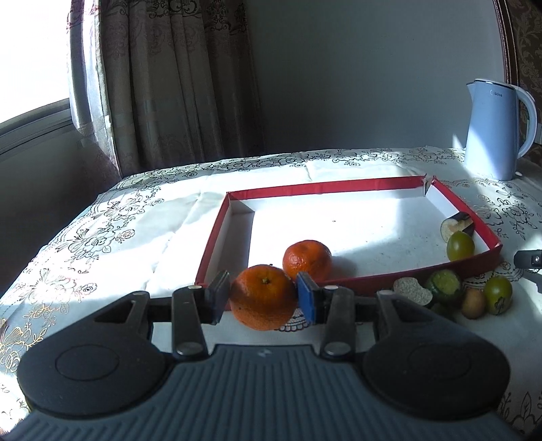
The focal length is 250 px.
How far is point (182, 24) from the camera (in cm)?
68.1
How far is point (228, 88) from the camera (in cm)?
107.0
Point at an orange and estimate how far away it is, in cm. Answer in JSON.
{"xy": [262, 293], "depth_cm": 13.0}
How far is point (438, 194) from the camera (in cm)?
31.1
